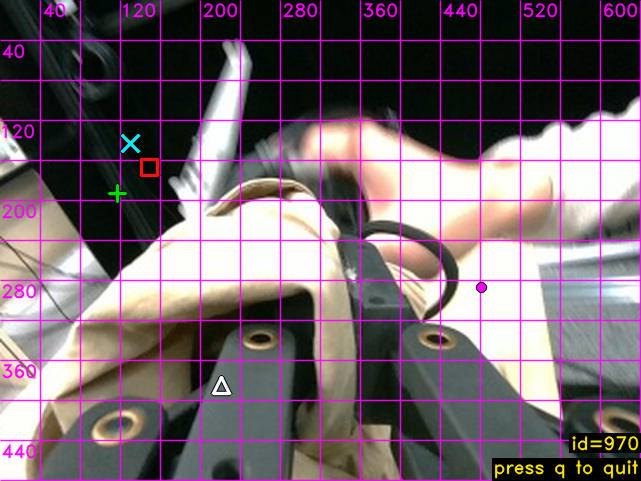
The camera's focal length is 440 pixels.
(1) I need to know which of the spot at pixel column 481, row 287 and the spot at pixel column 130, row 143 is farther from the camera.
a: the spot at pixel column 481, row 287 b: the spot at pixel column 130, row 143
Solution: b
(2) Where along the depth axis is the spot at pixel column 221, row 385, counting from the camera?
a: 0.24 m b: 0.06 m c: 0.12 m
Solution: b
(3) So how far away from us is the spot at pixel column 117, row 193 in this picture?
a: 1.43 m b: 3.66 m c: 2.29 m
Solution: a
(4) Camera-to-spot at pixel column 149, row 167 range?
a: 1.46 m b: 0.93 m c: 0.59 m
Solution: a
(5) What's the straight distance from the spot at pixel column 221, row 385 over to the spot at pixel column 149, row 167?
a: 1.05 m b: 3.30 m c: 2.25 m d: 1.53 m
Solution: d
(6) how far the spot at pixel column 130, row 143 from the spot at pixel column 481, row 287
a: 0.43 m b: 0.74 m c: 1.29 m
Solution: c
